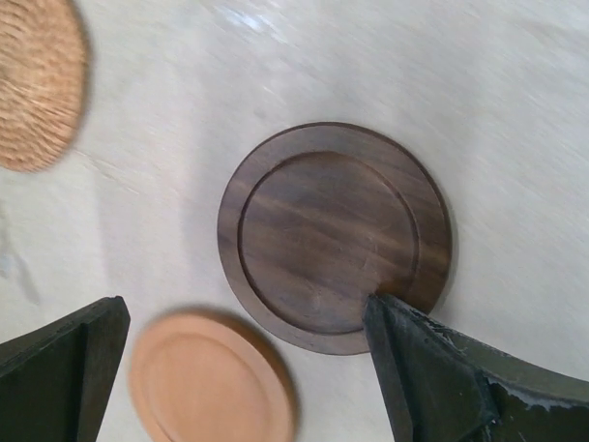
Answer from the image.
Q: Which way should the camera turn, right or left, for the woven disc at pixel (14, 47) to still be visible after whatever is at the centre of the current view has left the frame?
A: left
Q: Is the pixel column number of the woven disc lower than that of the image's centre column?
A: yes
